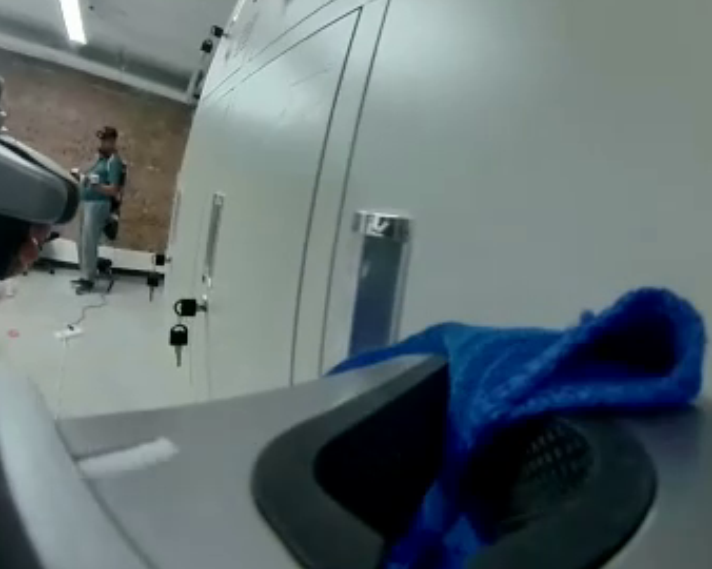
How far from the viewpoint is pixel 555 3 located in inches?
2.96

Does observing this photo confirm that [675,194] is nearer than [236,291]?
Yes

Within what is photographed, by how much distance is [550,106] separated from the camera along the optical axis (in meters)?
0.08

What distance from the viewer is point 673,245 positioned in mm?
60

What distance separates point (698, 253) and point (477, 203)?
0.255 feet

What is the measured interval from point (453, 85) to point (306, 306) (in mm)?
152

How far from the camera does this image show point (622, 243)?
71 mm

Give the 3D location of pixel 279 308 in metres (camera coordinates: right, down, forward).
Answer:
(-0.054, 0.017, 0.237)

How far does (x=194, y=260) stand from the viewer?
447 mm

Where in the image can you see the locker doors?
[670,91]

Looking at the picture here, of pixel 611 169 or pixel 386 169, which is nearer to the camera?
pixel 611 169

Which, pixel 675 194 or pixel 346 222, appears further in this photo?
pixel 346 222

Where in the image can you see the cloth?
(571, 355)

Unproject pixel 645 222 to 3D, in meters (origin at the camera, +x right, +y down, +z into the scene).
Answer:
(0.081, -0.014, 0.065)

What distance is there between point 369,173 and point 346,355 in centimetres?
9.5

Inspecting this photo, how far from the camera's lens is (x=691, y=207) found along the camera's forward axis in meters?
0.05

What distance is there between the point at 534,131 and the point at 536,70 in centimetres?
2.6

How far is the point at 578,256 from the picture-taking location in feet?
0.27

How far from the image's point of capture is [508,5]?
9.1cm
